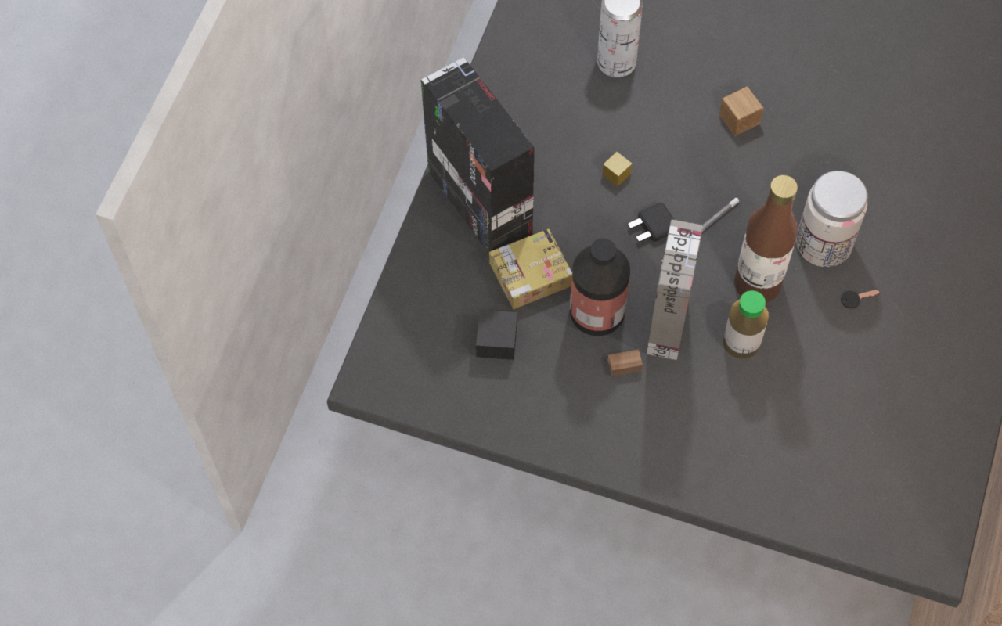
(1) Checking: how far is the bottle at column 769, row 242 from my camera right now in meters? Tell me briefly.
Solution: 1.99 m from the camera.
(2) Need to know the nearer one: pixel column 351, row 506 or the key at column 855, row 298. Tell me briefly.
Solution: Closer: the key at column 855, row 298
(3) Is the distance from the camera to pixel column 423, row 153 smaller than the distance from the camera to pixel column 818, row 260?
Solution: No.
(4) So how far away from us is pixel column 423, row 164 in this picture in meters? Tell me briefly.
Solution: 2.94 m from the camera.
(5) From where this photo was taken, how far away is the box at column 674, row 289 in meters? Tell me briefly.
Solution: 1.92 m from the camera.
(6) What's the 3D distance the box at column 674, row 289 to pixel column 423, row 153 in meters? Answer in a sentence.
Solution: The distance is about 1.12 m.
